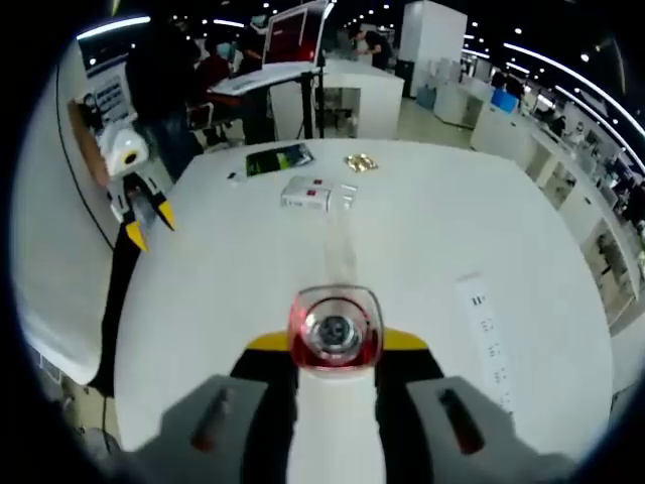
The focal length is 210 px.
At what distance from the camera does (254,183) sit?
0.407 m

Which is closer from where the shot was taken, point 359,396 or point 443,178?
point 359,396

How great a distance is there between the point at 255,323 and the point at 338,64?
10.228 feet

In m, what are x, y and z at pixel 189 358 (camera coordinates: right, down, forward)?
(-0.190, 0.159, 0.190)

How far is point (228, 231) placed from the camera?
32.3 centimetres

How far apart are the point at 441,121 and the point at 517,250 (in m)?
3.575

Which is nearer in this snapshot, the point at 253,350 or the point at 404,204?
the point at 253,350

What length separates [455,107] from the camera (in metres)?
2.628

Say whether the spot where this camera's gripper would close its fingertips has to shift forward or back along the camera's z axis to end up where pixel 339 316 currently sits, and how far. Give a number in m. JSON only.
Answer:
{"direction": "back", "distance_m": 0.045}

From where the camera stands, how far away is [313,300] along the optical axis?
87 mm

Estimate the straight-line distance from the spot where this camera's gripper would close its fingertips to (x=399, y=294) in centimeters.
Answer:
15.8

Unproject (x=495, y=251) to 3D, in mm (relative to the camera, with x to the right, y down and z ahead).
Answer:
(299, 29, 316)

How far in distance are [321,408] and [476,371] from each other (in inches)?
7.94

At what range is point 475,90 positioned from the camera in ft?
6.633

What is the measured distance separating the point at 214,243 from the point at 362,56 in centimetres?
478.5

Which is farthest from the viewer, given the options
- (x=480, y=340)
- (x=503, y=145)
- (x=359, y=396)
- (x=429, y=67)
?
(x=429, y=67)

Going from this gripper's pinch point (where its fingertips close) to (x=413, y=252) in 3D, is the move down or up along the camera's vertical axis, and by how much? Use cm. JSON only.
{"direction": "up", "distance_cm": 3.0}

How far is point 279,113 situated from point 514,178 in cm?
178.0

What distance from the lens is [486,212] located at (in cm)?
38.3

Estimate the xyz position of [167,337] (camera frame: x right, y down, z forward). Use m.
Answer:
(-0.238, 0.143, 0.200)

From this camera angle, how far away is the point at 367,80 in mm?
1482

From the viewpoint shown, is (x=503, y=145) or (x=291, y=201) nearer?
(x=291, y=201)

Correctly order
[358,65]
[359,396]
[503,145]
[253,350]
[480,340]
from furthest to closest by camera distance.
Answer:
[358,65] → [503,145] → [480,340] → [359,396] → [253,350]

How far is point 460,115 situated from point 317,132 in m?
2.647

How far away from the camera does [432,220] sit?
0.357 m

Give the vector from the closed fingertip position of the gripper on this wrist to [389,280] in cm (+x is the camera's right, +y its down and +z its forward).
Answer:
(6.1, 0.6, 15.2)

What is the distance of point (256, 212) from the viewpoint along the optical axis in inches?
13.91
